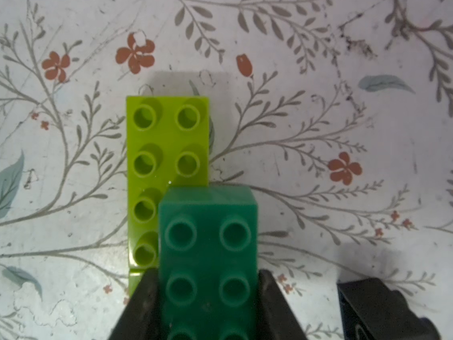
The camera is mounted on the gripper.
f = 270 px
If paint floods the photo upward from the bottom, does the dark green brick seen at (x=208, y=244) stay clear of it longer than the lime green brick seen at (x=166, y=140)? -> no
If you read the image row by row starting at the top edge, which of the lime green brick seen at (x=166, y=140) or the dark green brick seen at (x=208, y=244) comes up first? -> the lime green brick
